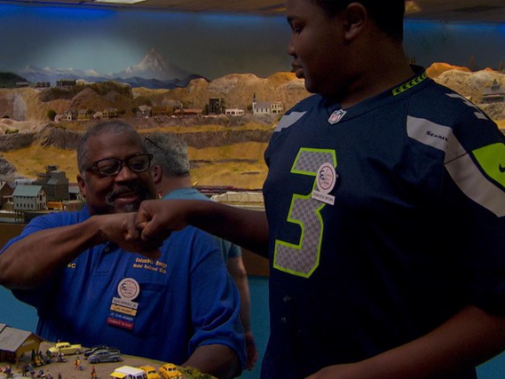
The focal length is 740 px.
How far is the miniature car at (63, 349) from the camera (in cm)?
229.3
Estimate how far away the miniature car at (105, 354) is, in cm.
220.3
